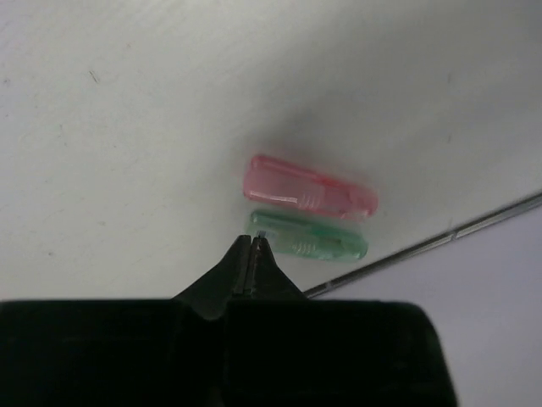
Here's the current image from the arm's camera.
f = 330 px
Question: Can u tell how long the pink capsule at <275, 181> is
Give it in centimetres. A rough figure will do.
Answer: 8 cm

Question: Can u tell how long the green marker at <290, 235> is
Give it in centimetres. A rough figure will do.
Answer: 8 cm

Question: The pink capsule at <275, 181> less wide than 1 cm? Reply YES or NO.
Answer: NO

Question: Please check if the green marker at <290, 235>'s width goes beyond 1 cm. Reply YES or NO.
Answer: YES

